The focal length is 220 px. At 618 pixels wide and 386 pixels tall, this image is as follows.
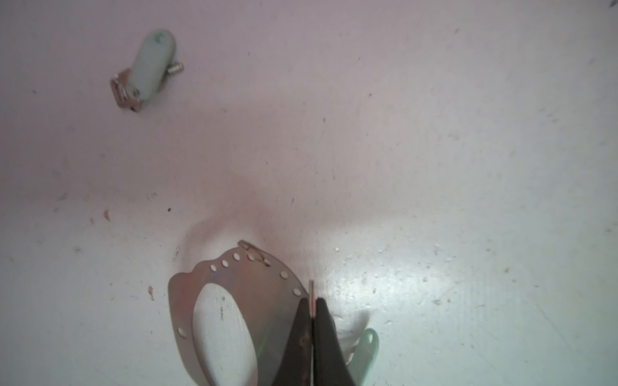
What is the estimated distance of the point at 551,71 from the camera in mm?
150

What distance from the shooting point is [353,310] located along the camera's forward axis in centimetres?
16.4

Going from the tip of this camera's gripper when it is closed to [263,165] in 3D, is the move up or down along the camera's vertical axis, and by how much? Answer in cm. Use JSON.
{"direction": "up", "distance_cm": 6.7}

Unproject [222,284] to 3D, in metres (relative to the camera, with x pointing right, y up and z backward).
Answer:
(-0.068, -0.068, -0.165)

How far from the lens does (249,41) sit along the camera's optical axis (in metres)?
0.153

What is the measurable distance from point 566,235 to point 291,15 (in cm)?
24.7

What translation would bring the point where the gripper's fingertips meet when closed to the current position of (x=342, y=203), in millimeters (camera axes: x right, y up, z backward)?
(24, 42, -65)

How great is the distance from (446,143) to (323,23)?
0.118 m

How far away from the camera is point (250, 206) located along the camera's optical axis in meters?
0.160

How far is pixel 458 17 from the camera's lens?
0.489ft

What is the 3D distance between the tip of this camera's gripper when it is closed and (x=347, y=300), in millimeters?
80

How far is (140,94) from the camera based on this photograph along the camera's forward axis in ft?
0.491

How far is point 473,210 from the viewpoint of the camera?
15.7 cm

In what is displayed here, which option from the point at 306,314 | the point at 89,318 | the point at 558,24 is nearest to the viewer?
the point at 306,314

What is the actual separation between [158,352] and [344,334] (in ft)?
0.482

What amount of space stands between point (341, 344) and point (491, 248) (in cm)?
13.1

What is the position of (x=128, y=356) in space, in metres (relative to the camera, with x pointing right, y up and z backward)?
(-0.144, -0.123, -0.171)

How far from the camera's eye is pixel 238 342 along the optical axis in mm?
168

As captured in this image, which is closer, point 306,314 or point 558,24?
point 306,314

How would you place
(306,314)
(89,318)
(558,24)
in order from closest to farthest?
(306,314)
(558,24)
(89,318)

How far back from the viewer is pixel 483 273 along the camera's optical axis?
160 mm

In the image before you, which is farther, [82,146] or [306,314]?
[82,146]

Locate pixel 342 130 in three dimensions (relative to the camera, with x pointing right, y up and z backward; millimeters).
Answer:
(23, 40, -155)

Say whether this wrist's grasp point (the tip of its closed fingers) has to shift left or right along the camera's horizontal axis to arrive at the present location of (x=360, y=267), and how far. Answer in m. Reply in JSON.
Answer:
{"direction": "right", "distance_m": 0.038}

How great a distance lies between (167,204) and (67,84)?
10.8 cm

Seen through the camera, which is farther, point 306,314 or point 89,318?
point 89,318

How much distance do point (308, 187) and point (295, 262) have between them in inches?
2.13
